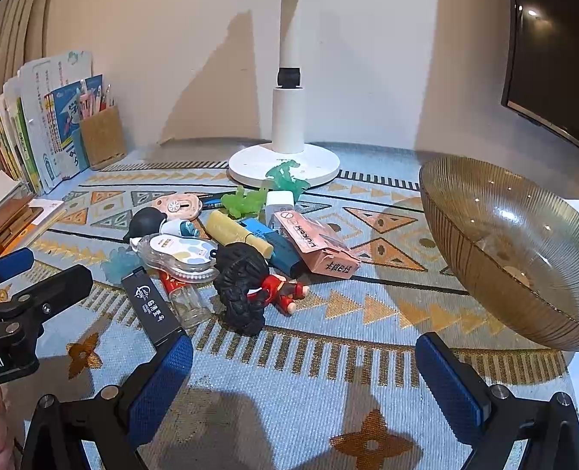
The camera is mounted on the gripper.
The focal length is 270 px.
Question: How far off is the point at [497, 285] from the point at [493, 100]? Give it in millimetres. Number only.
Answer: 393

Question: What's the z-distance of the point at [237, 248] from the camera? Give it in millimetres. Number only.
Answer: 186

Question: How far into the scene is the point at [287, 30], counting from the camera? Give it in millimetres. Number only.
Answer: 282

Question: Between the point at [274, 158] and the point at [497, 285], which is at greater depth?
Answer: point at [274, 158]

Question: Tell me whether the point at [493, 100] is closer to the camera than the point at [190, 404].
Answer: nope

